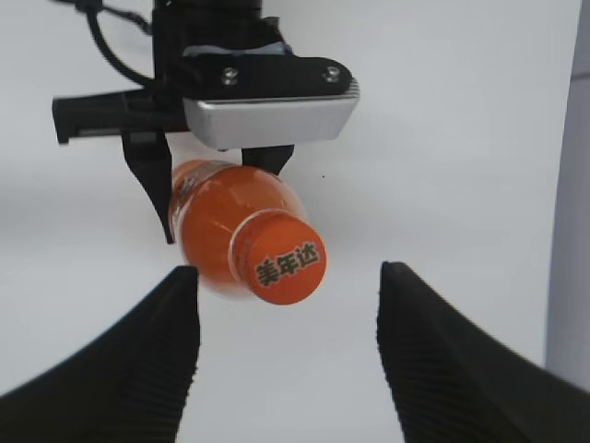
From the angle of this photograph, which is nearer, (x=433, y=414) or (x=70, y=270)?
(x=433, y=414)

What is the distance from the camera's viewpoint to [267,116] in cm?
18.6

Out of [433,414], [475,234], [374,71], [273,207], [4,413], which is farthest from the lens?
[475,234]

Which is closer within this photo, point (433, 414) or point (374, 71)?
point (433, 414)

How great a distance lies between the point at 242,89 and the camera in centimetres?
18.1

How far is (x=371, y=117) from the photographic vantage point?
1.382ft

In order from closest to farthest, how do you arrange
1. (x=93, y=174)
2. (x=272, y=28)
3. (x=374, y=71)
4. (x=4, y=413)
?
(x=4, y=413)
(x=272, y=28)
(x=93, y=174)
(x=374, y=71)

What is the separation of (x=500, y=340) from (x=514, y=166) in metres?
0.185

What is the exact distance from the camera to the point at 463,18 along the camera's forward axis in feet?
1.443

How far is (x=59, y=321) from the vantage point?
350 mm

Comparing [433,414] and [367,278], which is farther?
[367,278]

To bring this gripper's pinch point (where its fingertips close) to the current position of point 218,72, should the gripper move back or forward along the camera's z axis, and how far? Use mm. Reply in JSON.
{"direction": "forward", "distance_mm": 59}

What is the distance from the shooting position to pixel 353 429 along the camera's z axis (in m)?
0.437

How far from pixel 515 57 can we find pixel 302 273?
416 mm

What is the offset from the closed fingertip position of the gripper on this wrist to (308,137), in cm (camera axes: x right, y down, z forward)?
(0.6, -5.5, 8.2)

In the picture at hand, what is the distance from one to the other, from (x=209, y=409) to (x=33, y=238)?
20.0cm

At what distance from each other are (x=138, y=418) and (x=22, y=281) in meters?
0.321

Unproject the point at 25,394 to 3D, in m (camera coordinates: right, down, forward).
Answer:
(-0.040, 0.028, 0.067)

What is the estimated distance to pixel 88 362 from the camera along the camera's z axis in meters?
0.076

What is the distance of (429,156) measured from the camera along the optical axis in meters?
0.443

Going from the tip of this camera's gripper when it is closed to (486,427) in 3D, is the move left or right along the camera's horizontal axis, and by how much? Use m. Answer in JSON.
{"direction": "right", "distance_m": 0.026}

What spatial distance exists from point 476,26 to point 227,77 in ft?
1.171

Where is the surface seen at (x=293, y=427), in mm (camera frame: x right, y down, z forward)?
(-3, 204, 417)

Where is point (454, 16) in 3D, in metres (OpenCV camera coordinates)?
(0.151, -0.180, 0.437)

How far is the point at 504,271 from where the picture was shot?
48.3 centimetres

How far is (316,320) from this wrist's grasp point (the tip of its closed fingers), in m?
0.309
